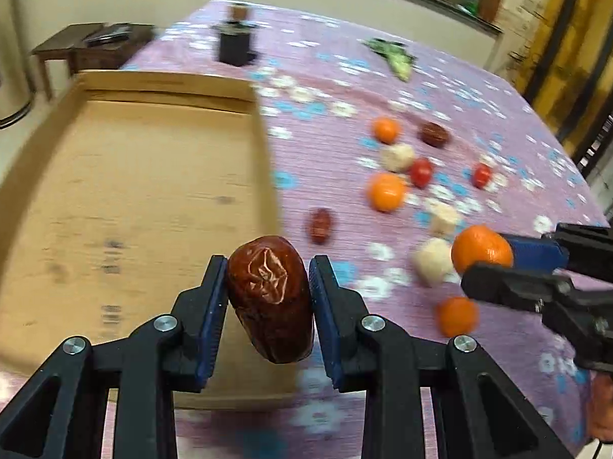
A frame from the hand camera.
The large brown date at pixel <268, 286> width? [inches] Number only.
1.1
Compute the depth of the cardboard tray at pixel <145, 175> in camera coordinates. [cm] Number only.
24.8
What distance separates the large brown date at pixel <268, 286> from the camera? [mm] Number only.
98
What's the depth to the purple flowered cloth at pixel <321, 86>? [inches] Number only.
16.3
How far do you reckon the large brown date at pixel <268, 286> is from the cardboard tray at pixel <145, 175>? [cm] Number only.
18.7
